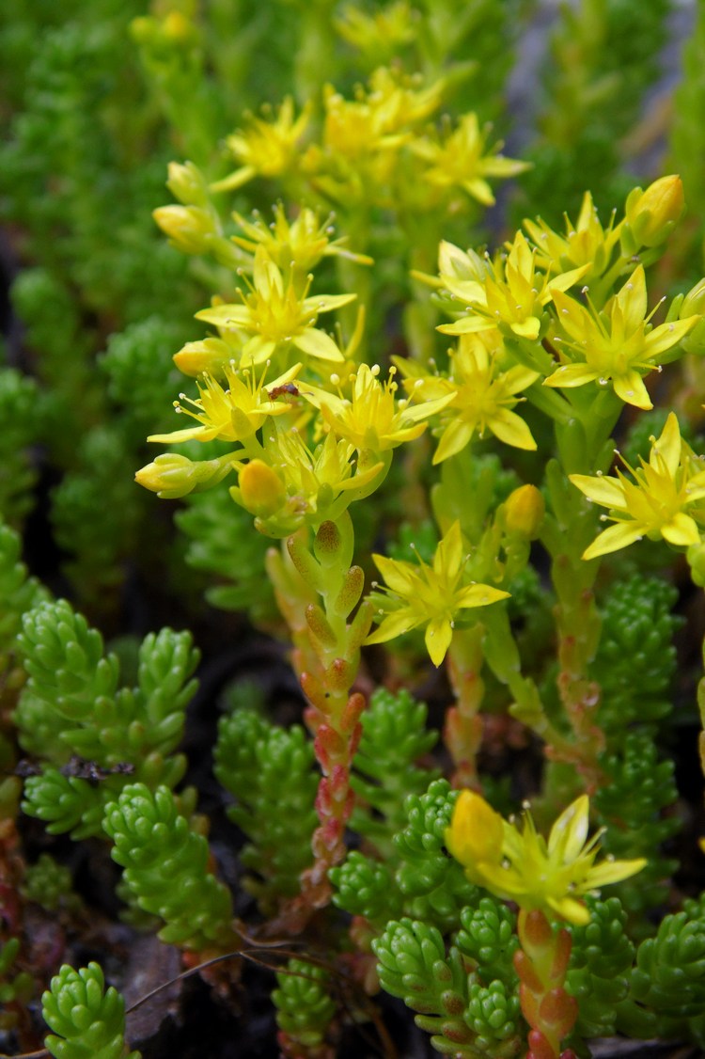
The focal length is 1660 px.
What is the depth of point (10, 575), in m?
0.18
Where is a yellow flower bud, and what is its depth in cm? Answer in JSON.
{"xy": [654, 210], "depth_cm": 16.9}
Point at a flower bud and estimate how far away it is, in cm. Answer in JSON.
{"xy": [181, 475], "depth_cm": 16.1}
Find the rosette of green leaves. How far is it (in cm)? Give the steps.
Pixel: (97, 717)
Edge pixels: (80, 835), (99, 632)
Span in the image = sqrt((99 - 80)**2 + (835 - 632)**2) = 204 px
Actual span ~ 2.2 cm
Distance = focal length * actual span / span in the image = 1660 * 2.2 / 204 = 17.9 cm
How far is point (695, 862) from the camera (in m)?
0.20
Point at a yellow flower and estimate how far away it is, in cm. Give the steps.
Pixel: (533, 858)
Edge pixels: (446, 830), (628, 877)
Span in the image = sqrt((628 - 446)**2 + (877 - 830)**2) = 188 px
Actual span ~ 1.7 cm
Distance = focal length * actual span / span in the image = 1660 * 1.7 / 188 = 15.0 cm
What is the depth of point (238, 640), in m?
0.23
